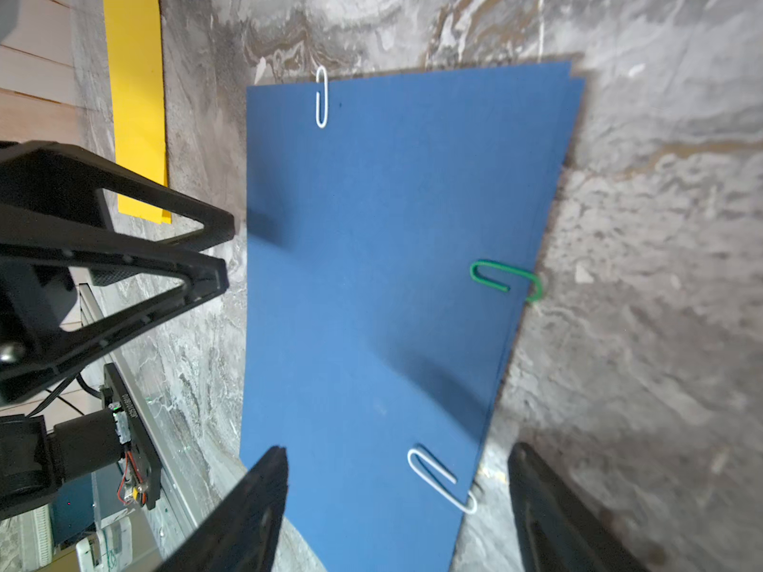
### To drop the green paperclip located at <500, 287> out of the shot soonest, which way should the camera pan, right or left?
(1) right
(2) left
2

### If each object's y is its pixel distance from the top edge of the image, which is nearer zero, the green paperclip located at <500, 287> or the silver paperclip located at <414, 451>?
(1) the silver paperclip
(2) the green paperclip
2

